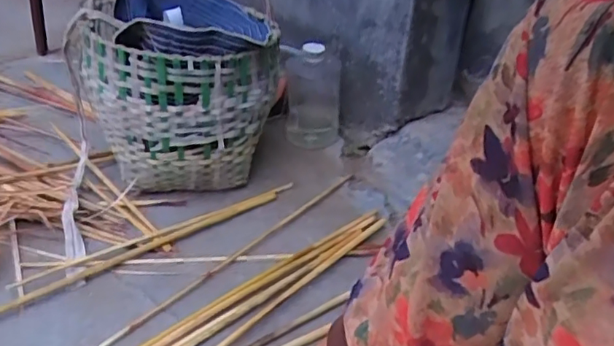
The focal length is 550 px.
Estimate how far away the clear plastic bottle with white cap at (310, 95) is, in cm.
100.8
